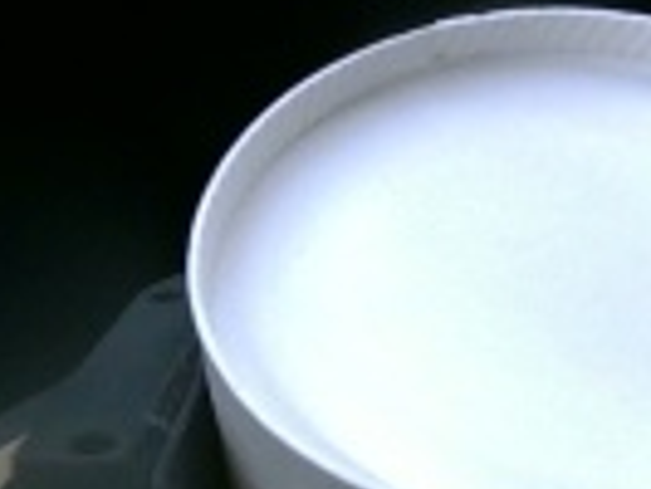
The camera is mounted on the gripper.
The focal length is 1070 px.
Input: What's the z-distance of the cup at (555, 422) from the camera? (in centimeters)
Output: 7.0
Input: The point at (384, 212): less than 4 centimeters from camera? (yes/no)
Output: No
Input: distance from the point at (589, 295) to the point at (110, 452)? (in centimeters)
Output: 3.5
